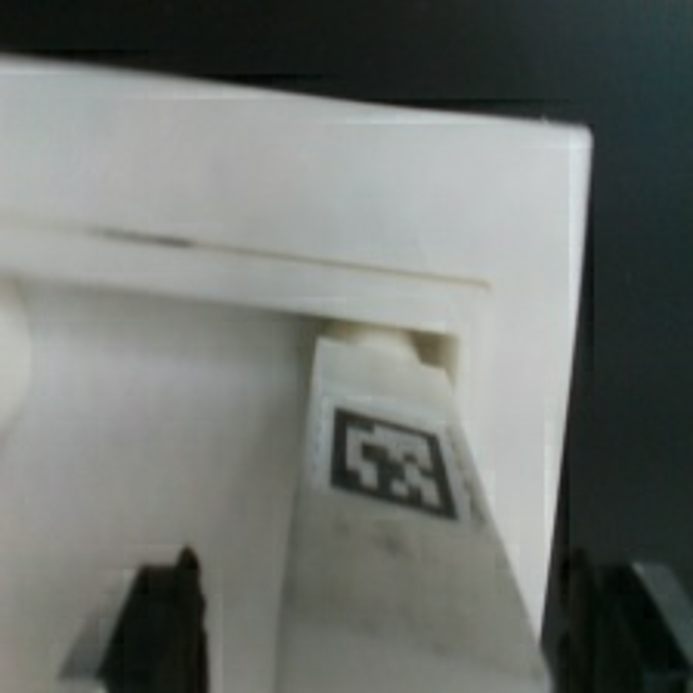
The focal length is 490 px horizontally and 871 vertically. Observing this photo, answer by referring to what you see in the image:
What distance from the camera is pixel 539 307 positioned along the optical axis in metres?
0.114

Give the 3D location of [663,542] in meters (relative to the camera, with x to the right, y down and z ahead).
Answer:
(0.098, 0.036, 0.155)

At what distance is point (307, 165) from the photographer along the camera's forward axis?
0.110 meters

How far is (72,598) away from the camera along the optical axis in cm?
15.7

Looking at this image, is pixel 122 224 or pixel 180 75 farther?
pixel 180 75

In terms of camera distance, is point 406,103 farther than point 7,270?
Yes

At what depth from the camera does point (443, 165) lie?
0.361 ft

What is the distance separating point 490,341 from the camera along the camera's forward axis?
0.380 ft

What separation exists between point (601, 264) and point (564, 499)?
0.042m

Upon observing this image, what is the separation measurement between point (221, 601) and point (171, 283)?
0.069 meters

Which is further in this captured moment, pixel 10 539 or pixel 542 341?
pixel 10 539

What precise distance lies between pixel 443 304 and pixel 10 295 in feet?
0.396

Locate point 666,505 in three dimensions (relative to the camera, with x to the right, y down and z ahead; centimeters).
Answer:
(9.8, 2.9, 15.3)

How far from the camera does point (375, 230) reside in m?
0.112

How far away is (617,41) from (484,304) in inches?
2.37

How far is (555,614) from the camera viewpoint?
0.515ft

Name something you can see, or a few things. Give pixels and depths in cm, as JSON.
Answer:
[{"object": "black tag", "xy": [388, 465], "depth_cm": 8.6}]

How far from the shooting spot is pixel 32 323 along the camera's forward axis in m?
0.143
